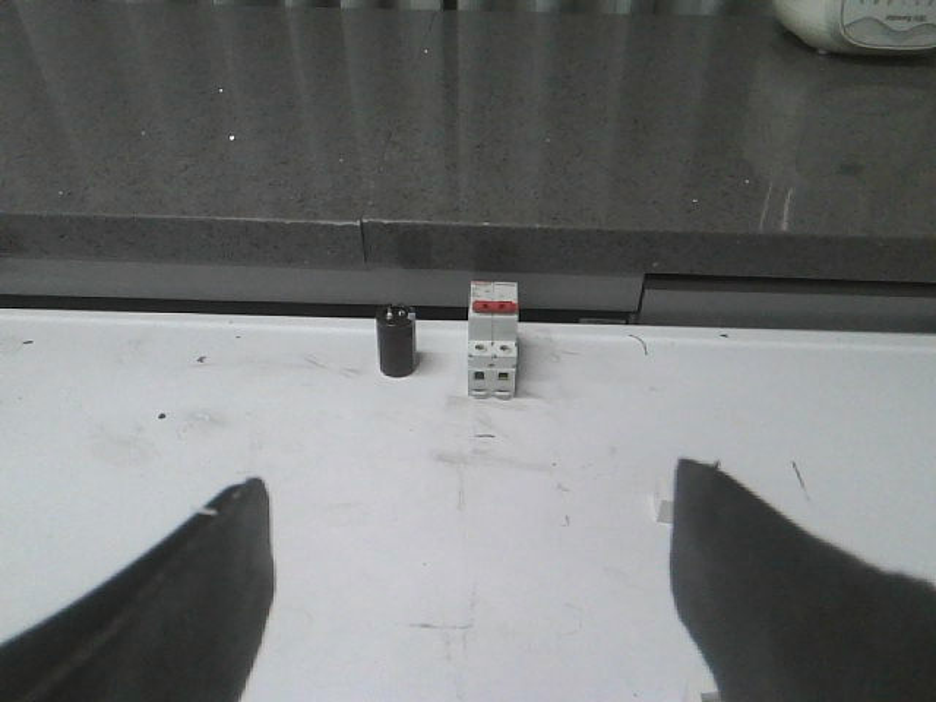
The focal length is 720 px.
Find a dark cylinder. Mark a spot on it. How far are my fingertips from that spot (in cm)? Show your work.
Where the fingertips would meet: pixel (482, 531), depth ≈ 11.7 cm
Dark cylinder: pixel (395, 318), depth ≈ 53.3 cm
Forward = object depth − fingertip depth = 53.3 − 11.7 = 41.6 cm
Right of the fingertips ≈ -5.3 cm
Down from the fingertips ≈ -4.4 cm
Total distance = √(forward² + right² + down²) = √(41.6² + (-5.3)² + (-4.4)²) = 42.2 cm
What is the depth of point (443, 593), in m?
0.412
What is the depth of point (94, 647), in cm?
7.1
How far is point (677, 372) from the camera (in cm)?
56.4
